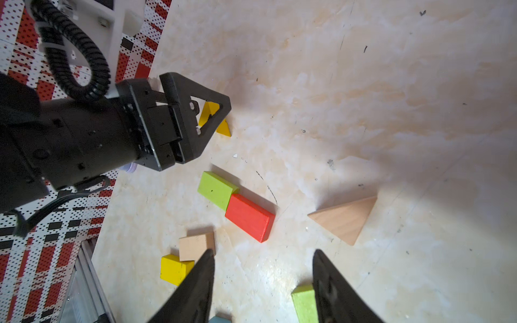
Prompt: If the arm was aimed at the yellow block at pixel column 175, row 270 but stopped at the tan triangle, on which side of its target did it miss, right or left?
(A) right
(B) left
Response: (A)

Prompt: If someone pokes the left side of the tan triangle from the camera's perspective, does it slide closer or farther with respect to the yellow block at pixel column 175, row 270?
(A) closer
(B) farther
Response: (B)

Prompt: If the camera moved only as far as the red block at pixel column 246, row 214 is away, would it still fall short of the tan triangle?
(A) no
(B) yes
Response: (A)

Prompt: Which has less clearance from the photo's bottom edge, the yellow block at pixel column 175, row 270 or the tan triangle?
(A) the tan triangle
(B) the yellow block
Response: (B)

